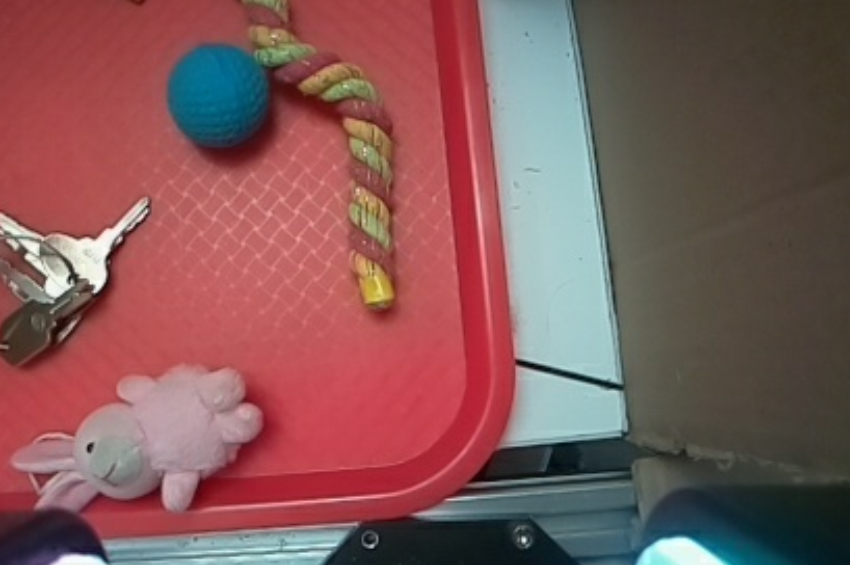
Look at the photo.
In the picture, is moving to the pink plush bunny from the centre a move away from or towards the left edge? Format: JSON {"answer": "towards"}
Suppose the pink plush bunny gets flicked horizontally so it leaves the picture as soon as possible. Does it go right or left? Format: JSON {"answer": "left"}
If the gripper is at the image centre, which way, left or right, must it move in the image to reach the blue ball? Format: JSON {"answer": "left"}
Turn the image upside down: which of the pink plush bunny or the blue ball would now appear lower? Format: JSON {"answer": "the blue ball"}
